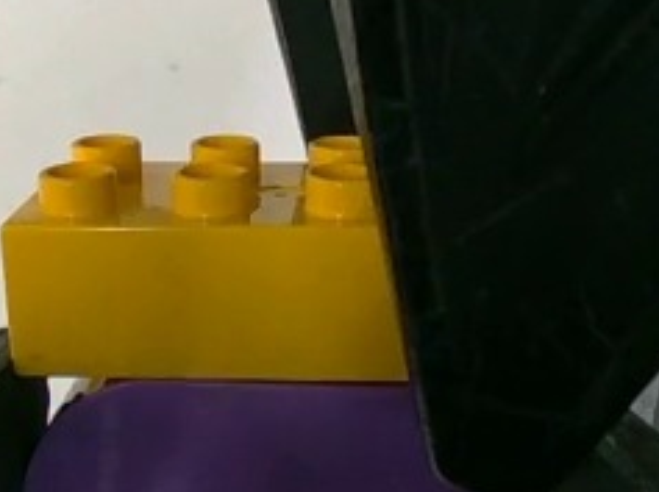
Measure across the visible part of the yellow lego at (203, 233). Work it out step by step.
Actual size ~ 3.0 cm
Opposite edges: (201, 376), (206, 137)
Size in pixels = sqrt((206 - 201)**2 + (376 - 137)**2) = 239 px
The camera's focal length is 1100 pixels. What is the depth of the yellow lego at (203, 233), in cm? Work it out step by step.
Depth = focal length * actual size / size in pixels = 1100 * 3.0 / 239 = 13.8 cm
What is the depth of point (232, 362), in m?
0.132
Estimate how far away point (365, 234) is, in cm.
12.7
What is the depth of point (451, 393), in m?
0.097
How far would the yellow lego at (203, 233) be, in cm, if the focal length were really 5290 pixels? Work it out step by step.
Depth = focal length * actual size / size in pixels = 5290 * 3.0 / 239 = 66.4 cm
